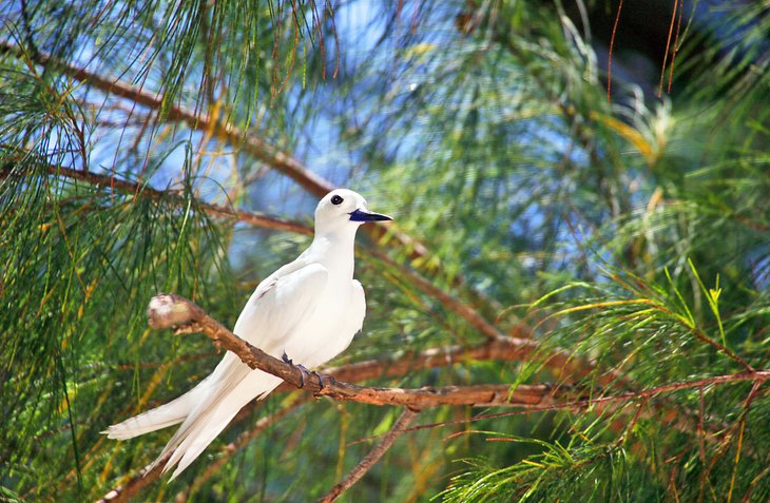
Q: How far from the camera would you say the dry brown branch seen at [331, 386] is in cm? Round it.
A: around 106 cm
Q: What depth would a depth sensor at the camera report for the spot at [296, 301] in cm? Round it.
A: around 107 cm
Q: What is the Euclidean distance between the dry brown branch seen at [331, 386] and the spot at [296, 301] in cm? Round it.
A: around 7 cm
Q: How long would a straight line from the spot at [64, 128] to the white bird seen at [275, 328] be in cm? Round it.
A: around 23 cm
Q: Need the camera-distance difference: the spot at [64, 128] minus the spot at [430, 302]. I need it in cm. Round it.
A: around -55 cm
